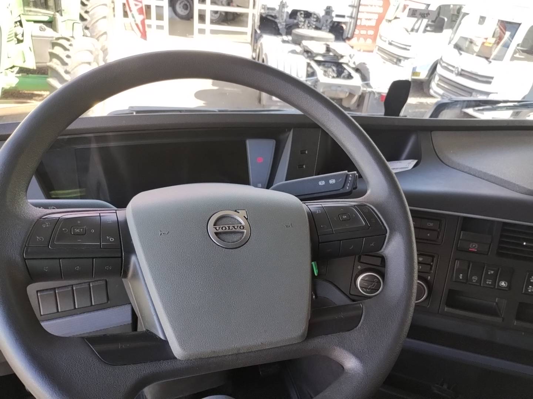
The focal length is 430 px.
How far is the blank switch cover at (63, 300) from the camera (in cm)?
61.8
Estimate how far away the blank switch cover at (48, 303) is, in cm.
60.9
